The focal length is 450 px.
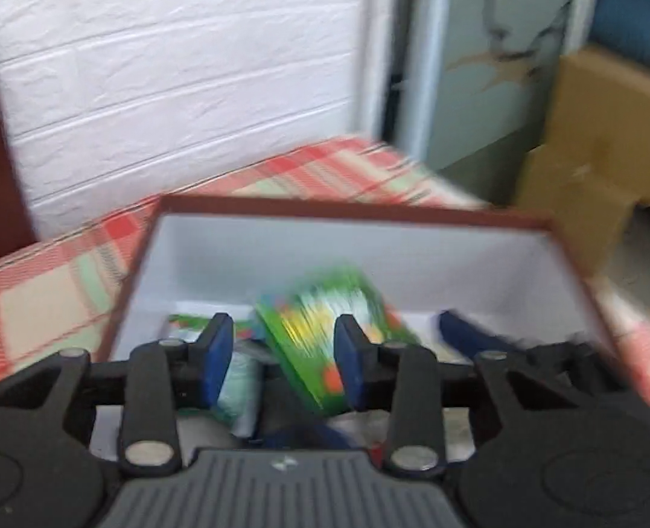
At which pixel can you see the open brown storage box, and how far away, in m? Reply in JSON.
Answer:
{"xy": [355, 209], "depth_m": 0.279}

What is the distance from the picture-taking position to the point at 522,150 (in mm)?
1177

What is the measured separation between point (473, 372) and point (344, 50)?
547mm

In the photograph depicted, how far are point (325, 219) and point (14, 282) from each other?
26.1 cm

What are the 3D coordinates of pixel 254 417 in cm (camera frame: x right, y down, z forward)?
(-3.8, 8.6, 23.9)

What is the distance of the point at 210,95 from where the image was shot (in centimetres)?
45.0

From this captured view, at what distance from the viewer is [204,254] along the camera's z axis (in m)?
0.296

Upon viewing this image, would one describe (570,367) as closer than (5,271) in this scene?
Yes

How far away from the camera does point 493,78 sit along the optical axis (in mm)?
841

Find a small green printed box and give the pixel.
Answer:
(325, 332)

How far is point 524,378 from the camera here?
0.286 feet

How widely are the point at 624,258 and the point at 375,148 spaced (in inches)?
41.96

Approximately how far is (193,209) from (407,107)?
1.697ft

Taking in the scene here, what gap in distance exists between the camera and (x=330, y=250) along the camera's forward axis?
11.74 inches

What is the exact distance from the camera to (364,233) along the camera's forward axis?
0.290 meters

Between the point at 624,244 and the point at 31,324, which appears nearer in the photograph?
the point at 31,324

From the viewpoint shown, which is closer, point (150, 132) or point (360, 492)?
point (360, 492)

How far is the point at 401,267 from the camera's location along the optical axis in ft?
1.024

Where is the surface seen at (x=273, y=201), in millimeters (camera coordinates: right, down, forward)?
(-31, -38, 271)
